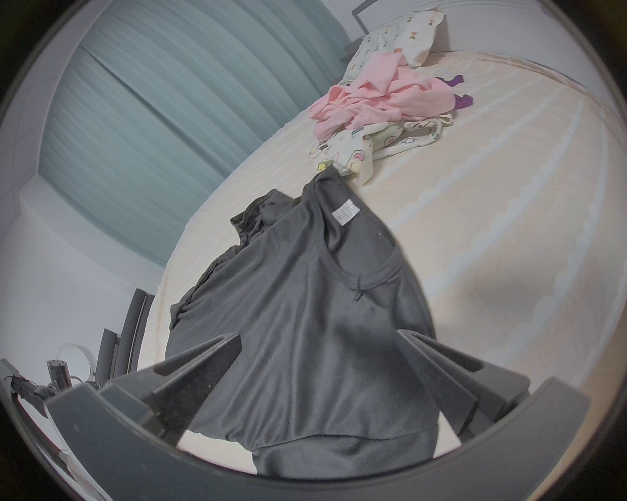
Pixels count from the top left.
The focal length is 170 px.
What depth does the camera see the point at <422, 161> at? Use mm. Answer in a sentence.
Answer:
Looking through the camera, the point at <422, 161> is about 185 mm away.
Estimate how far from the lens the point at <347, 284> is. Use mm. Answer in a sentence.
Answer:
The camera is separated from the point at <347, 284> by 164 mm.
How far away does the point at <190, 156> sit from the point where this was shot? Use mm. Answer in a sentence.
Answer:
The camera sees the point at <190, 156> at a depth of 1174 mm.
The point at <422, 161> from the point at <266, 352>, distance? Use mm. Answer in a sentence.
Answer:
The direct distance between the point at <422, 161> and the point at <266, 352> works out to 309 mm.
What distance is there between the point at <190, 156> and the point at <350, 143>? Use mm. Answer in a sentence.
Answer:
The direct distance between the point at <190, 156> and the point at <350, 143> works out to 1646 mm.
